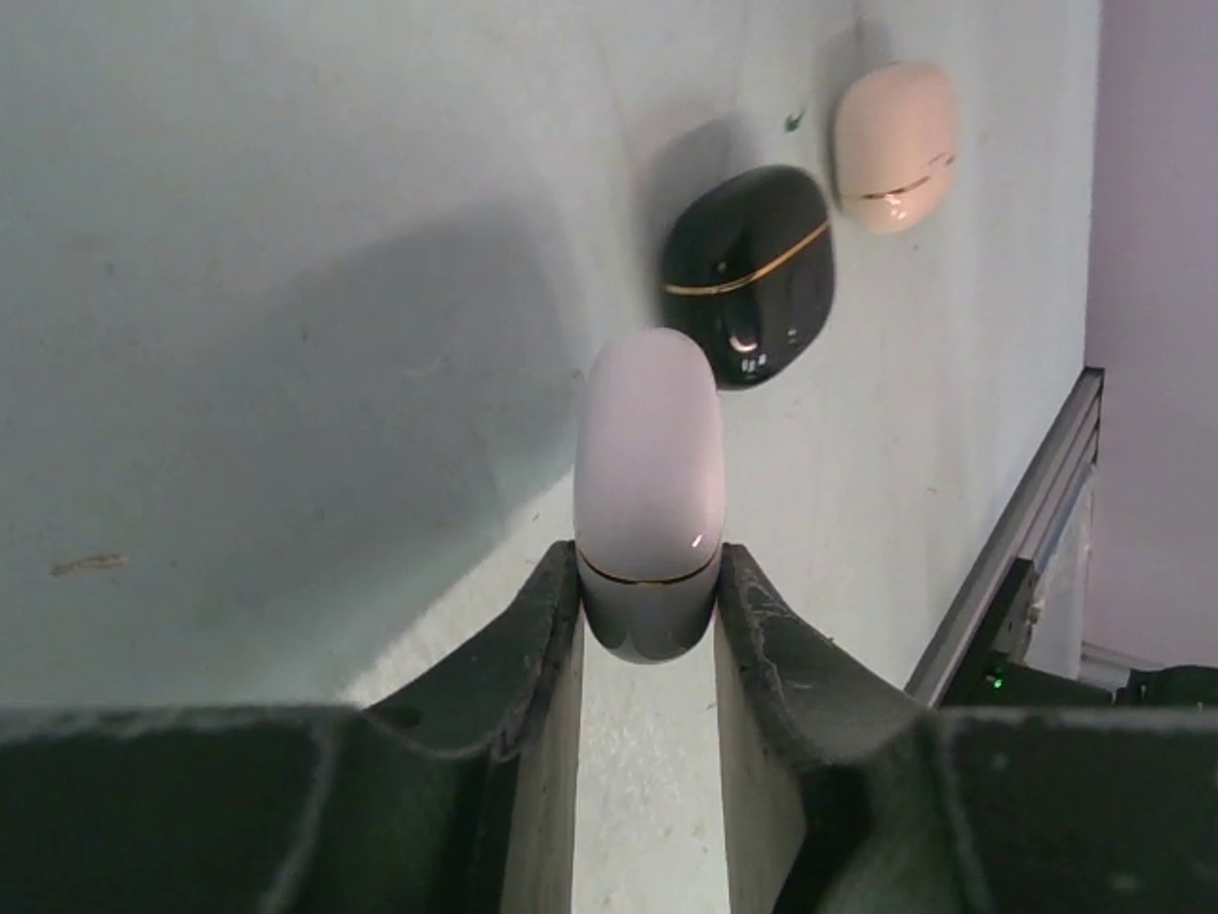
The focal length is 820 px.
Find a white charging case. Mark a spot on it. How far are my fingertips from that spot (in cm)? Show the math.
Where the fingertips would meet: at (656, 556), depth ≈ 14.9 cm
White charging case: at (649, 456), depth ≈ 11.5 cm
Forward = object depth - fingertip depth = 11.5 - 14.9 = -3.4 cm
Right of the fingertips ≈ 0.0 cm
Down from the fingertips ≈ -1.8 cm
Total distance = √(forward² + right² + down²) = √((-3.4)² + 0.0² + (-1.8)²) = 3.8 cm
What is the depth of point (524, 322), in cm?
15.2
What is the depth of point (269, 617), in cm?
12.1
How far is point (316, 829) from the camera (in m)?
0.034
